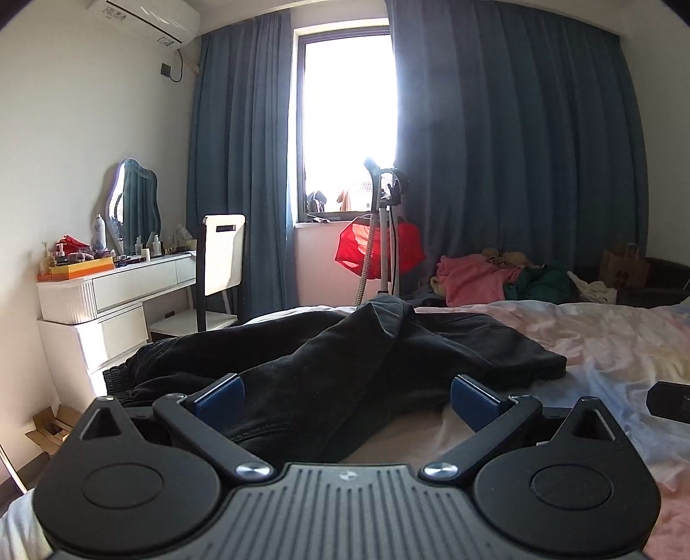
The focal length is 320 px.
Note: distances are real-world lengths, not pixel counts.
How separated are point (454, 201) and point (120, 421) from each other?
1.910 meters

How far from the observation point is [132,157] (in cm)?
148.2

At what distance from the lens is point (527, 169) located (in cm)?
162.2

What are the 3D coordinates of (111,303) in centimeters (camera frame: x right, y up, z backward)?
(-95.2, -1.2, -105.5)

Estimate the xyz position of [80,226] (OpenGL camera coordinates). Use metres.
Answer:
(-1.358, 0.379, -1.201)

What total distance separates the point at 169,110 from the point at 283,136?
0.867 metres

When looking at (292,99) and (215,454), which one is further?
(292,99)

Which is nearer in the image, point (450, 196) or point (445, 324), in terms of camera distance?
point (445, 324)

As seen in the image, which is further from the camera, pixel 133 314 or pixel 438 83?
pixel 438 83

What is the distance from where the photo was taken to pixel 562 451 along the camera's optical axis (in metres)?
0.060

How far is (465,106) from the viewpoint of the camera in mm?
1586

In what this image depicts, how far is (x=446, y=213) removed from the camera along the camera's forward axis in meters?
1.780

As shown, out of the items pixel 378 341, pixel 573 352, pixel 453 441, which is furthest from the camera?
pixel 573 352

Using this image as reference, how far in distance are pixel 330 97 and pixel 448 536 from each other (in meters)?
2.332

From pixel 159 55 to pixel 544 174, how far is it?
2.606 metres

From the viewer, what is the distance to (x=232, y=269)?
1.612 m

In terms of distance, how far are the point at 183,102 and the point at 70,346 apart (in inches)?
73.17

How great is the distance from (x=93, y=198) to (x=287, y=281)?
51.89 inches

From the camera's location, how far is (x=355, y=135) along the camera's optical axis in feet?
6.290

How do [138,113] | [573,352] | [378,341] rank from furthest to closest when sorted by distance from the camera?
[138,113], [573,352], [378,341]

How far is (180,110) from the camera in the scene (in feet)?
5.908

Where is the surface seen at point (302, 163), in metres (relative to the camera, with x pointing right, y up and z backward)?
(-0.307, 0.926, -2.046)

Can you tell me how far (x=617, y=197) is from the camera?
1.508 meters
